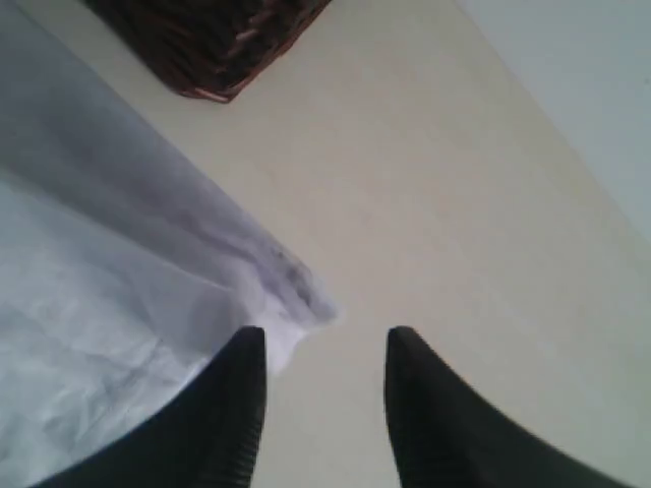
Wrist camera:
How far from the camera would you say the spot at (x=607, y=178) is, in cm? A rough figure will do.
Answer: 42
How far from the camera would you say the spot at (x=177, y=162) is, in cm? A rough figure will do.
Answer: 26
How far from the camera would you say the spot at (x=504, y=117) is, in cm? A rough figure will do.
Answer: 39
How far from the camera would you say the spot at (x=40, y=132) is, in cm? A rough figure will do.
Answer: 23
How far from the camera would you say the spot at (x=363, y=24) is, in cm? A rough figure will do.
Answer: 34
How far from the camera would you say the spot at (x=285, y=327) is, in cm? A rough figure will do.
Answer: 26
